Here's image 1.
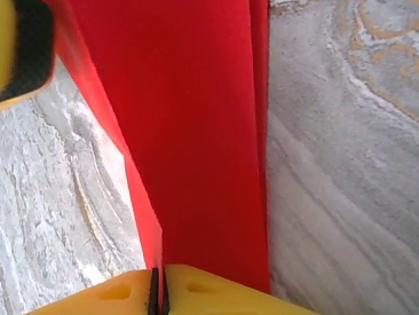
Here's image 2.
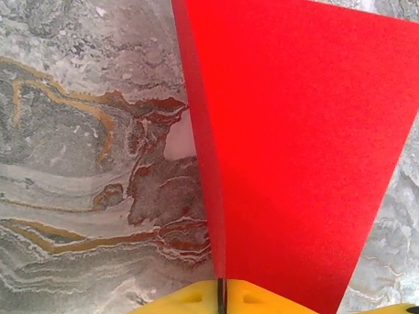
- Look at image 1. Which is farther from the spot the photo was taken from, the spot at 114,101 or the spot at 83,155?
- The spot at 83,155.
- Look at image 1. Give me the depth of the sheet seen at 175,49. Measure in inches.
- 3.6 in.
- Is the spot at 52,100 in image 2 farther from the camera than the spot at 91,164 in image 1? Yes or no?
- No.
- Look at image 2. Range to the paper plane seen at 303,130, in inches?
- 4.5 in.
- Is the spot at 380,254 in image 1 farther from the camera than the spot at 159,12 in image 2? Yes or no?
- No.
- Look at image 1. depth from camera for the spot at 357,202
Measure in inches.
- 3.1 in.
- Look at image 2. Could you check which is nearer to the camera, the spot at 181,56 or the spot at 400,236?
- The spot at 181,56.
